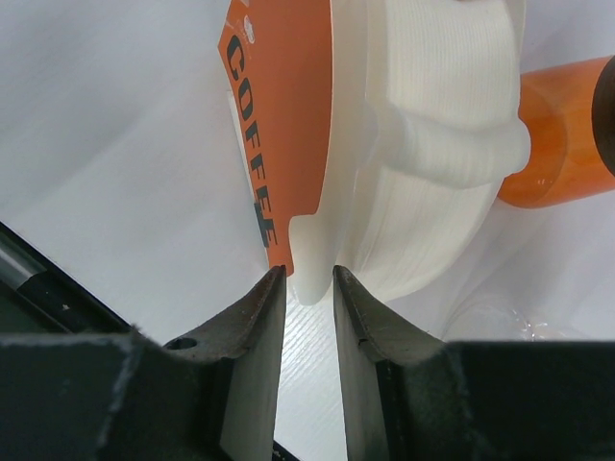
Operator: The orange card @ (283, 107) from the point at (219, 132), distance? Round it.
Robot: 0.08 meters
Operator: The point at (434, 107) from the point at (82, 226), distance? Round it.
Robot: 0.17 meters
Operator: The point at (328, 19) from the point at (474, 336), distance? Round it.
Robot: 0.22 meters
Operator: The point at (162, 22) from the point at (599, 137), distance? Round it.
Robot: 0.23 meters
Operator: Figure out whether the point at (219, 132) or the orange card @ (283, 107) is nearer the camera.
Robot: The orange card @ (283, 107)
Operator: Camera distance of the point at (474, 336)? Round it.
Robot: 0.26 meters
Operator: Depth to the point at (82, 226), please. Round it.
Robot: 0.18 meters
